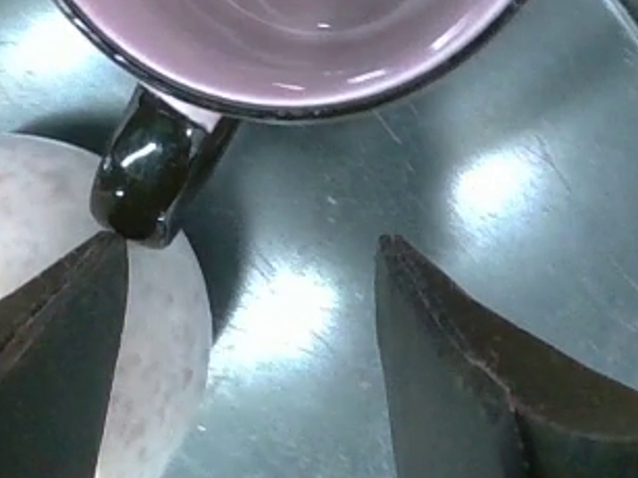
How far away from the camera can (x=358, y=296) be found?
0.224 meters

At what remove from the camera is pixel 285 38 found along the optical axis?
0.185 m

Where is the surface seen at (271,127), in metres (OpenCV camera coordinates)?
(-0.013, -0.029, 0.211)

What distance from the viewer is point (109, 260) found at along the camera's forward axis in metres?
0.136

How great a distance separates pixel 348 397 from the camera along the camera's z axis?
0.234 m

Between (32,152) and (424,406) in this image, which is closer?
(424,406)

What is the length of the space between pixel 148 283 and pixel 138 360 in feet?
0.059

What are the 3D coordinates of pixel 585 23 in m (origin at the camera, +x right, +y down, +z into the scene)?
(0.065, -0.053, 0.197)

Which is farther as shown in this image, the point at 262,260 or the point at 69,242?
the point at 262,260

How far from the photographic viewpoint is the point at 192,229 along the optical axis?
0.728 feet

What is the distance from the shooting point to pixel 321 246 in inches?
8.68

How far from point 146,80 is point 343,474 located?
153mm

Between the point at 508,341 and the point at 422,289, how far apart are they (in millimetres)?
20

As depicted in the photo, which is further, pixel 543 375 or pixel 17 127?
pixel 17 127

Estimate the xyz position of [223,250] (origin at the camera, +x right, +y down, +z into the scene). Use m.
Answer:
(-0.026, 0.003, 0.223)

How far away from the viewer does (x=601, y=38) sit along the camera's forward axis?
198mm

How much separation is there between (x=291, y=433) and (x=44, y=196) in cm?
10.4

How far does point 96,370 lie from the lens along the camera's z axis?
0.128 m

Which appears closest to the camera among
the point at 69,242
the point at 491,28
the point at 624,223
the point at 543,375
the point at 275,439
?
the point at 543,375

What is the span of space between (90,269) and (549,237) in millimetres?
132

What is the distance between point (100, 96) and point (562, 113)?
12.0cm

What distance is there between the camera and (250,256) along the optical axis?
0.732 feet

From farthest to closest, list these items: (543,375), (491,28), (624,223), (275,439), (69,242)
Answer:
(275,439) > (624,223) > (69,242) > (491,28) > (543,375)
